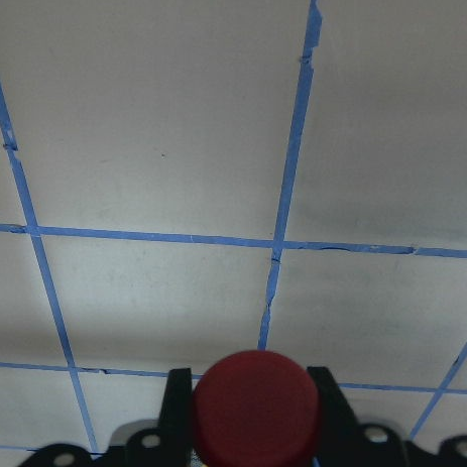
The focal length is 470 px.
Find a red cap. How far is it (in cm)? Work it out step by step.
Location: (254, 398)
Edges: (193, 409), (318, 409)
Span in the image = 318 - 193 = 125 px
Physical span ~ 3.4 cm
Distance from the camera = focal length * physical span / span in the image = 470 * 3.4 / 125 = 12.8 cm
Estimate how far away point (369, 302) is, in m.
0.501
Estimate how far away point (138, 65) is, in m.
0.349
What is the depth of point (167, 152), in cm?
39.6
